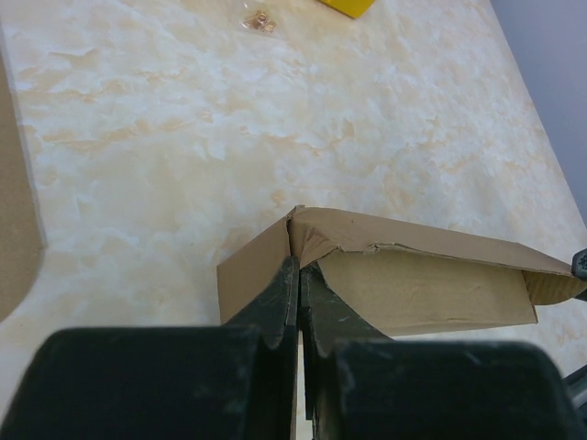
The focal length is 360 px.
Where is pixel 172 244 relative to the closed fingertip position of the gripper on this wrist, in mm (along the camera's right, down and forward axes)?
(-78, -5, 70)

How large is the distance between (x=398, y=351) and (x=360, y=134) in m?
0.325

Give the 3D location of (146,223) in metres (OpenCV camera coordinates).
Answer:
(-0.091, 0.002, 0.215)

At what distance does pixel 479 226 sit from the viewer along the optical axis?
0.391 m

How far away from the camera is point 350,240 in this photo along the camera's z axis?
0.130 metres

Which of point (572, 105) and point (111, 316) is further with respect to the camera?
point (572, 105)

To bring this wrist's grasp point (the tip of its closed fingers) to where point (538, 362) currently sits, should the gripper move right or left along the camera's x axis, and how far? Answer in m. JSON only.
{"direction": "right", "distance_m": 0.021}

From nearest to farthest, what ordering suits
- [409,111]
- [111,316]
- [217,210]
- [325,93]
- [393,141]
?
1. [111,316]
2. [217,210]
3. [325,93]
4. [393,141]
5. [409,111]

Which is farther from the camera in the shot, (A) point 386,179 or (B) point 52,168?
(A) point 386,179

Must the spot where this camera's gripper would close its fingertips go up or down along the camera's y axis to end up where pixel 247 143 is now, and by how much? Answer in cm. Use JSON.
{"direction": "up", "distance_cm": 7.7}

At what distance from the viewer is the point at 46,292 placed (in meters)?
0.179

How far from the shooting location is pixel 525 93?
581 millimetres

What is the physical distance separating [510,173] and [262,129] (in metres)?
0.356

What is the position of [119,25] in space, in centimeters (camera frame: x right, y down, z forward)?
(-12.5, -13.7, 24.8)

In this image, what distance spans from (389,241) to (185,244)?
0.135m

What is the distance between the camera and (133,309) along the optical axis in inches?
7.74

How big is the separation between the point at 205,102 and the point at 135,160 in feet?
0.238

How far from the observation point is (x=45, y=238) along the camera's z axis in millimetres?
186

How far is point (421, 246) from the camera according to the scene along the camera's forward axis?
0.151 m

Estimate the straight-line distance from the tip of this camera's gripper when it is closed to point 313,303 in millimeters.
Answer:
56

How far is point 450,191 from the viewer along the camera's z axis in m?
0.385

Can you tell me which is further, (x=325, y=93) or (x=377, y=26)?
(x=377, y=26)

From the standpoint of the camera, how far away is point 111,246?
201 mm

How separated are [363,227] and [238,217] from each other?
0.395 feet

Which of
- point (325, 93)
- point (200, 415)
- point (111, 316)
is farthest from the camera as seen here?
point (325, 93)

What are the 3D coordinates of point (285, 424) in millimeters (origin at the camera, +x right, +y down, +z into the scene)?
(-3, 42, 73)

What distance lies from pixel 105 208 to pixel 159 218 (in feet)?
0.098
